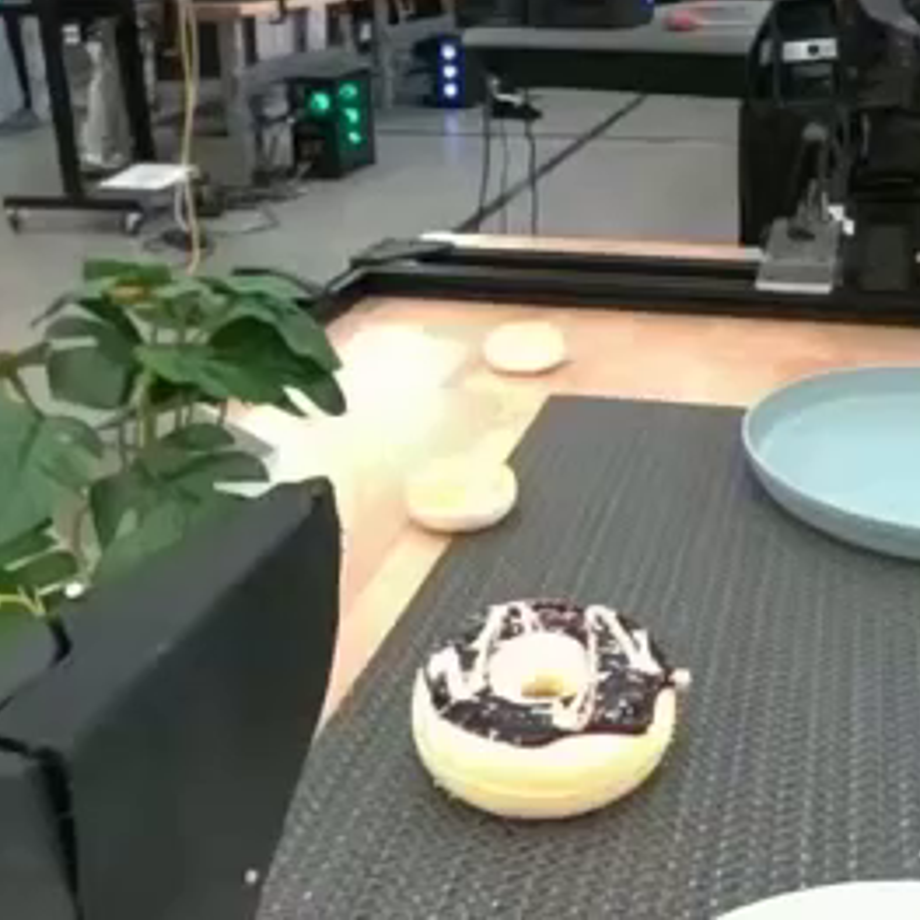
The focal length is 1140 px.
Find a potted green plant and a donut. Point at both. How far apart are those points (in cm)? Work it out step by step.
Potted green plant: pixel (61, 463), depth ≈ 35.9 cm
Donut: pixel (550, 690), depth ≈ 35.3 cm
Gap in the image plane ≈ 17.1 cm
Depth gap = 35.9 - 35.3 = 0.6 cm
Total distance = sqrt(gap in the image plane^2 + depth gap^2) = sqrt(17.1^2 + 0.6^2) = 17.1 cm
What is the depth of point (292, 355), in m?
0.41
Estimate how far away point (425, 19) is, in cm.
519.1
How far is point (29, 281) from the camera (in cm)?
354.2
